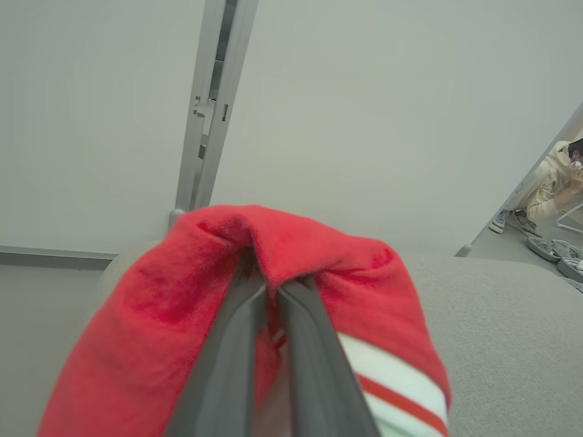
Question: How much distance separates the camera from pixel (447, 16)? No need to be exact.
Answer: About 62 centimetres.

Question: How much distance separates the camera from pixel (223, 114)? No need to be exact.
Answer: About 60 centimetres.

Question: How much distance separates the camera from pixel (355, 98)? No need to be exact.
Answer: About 66 centimetres.

